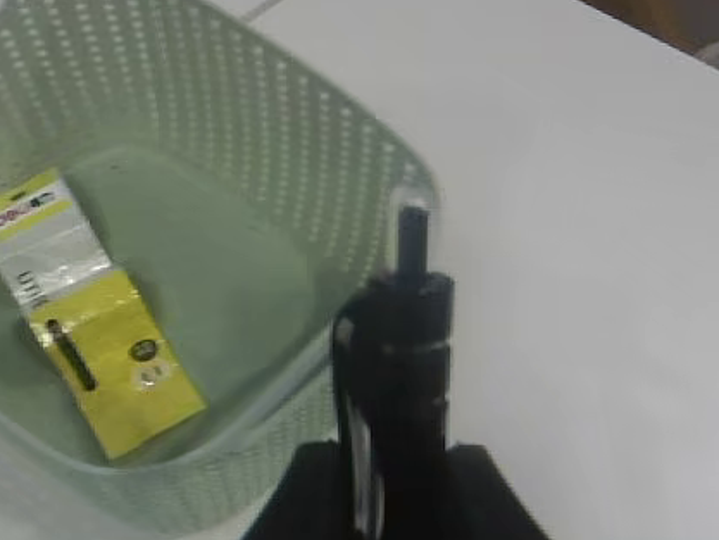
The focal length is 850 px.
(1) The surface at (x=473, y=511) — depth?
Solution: The range from the camera to the surface at (x=473, y=511) is 3.8 in.
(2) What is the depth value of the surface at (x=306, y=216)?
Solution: The range from the camera to the surface at (x=306, y=216) is 14.2 in.
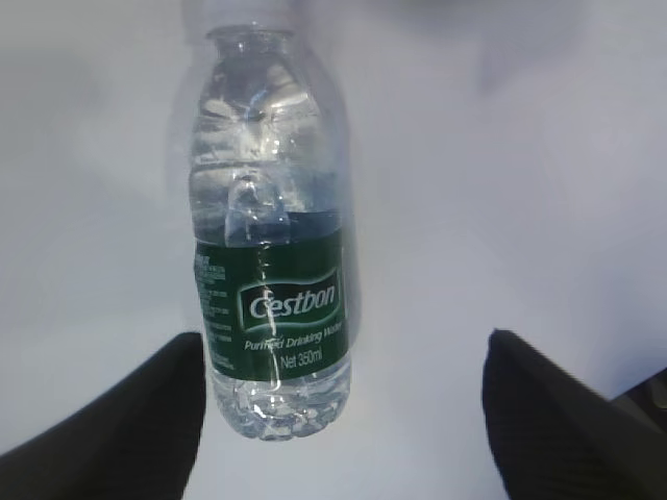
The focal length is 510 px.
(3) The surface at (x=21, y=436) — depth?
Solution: The range from the camera to the surface at (x=21, y=436) is 11.2 in.
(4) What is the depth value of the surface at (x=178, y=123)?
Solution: The range from the camera to the surface at (x=178, y=123) is 9.4 in.
